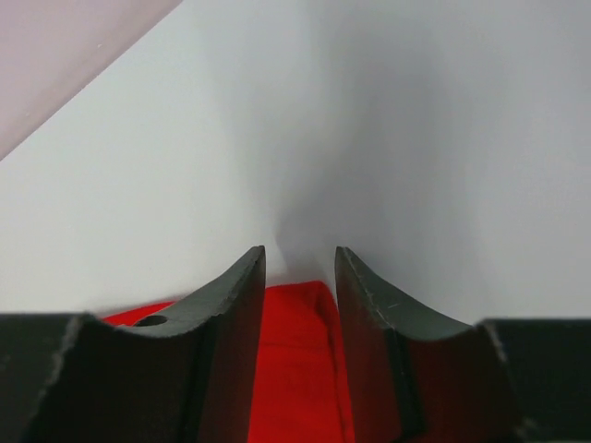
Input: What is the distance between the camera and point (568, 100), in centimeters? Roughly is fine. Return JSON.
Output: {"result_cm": 12}
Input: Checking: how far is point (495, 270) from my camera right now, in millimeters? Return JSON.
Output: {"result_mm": 128}
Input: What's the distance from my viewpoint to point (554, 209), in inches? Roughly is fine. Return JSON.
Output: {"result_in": 5}
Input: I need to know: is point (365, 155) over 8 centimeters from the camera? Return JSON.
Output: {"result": true}
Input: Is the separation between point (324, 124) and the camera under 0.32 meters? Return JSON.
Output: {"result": true}
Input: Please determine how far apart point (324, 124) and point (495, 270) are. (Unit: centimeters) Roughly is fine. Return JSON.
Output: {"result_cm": 8}
